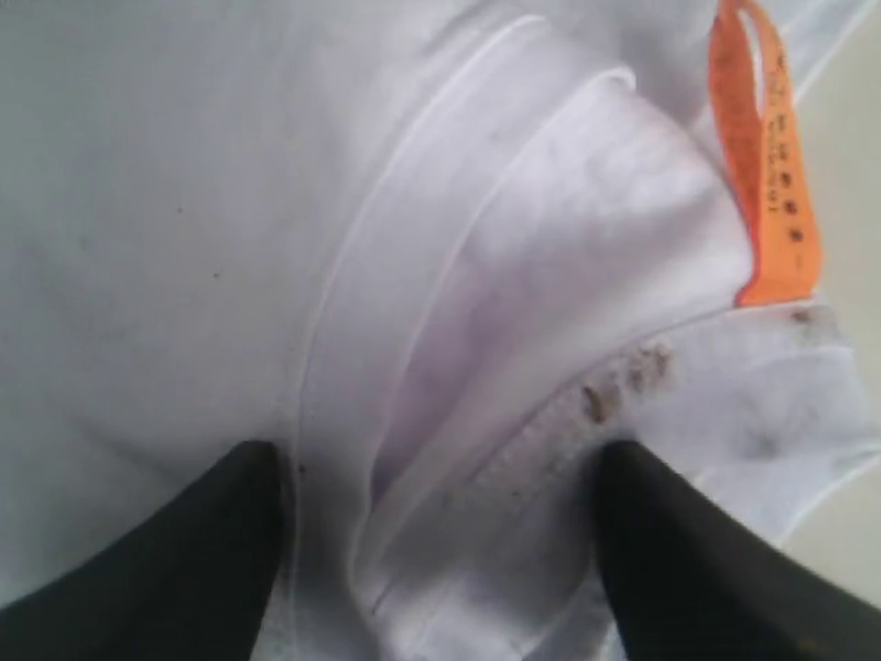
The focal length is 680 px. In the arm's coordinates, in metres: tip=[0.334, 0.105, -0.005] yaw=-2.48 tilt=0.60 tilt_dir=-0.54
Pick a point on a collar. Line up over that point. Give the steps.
Collar: pixel (482, 413)
Spot straight below the gripper: (435, 484)
Gap right in the image: about 0.010 m
Gap up in the image: about 0.013 m
Image right, in the arm's axes = (cos(yaw), sin(yaw)) = (cos(-2.48), sin(-2.48)) = (-0.789, -0.614)
Image up, in the arm's axes = (-sin(yaw), cos(yaw)) = (0.614, -0.789)
Move = gap right * image right + gap up * image up = 0.010 * (-0.789, -0.614) + 0.013 * (0.614, -0.789) = (0.000, -0.016) m
Target = tip + move = (0.334, 0.105) + (0.000, -0.016) = (0.334, 0.089) m
Length of the move = sqrt(0.000^2 + (-0.016)^2) = 0.016 m
Lined up before moving (within 0.02 m)? 0.016 < 0.02, so yes
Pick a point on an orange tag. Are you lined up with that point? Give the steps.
Orange tag: pixel (757, 164)
Spot straight below the gripper: (435, 484)
Gap right in the image: about 0.055 m
Gap up in the image: about 0.054 m
Image right, in the arm's axes = (cos(yaw), sin(yaw)) = (cos(-2.48), sin(-2.48)) = (-0.789, -0.614)
Image up, in the arm's axes = (-sin(yaw), cos(yaw)) = (0.614, -0.789)
Move = gap right * image right + gap up * image up = 0.055 * (-0.789, -0.614) + 0.054 * (0.614, -0.789) = (-0.010, -0.076) m
Target = tip + move = (0.334, 0.105) + (-0.010, -0.076) = (0.324, 0.029) m
Length of the move = sqrt((-0.010)^2 + (-0.076)^2) = 0.077 m
Lined up (within 0.02 m)? 0.077 >= 0.02, so no
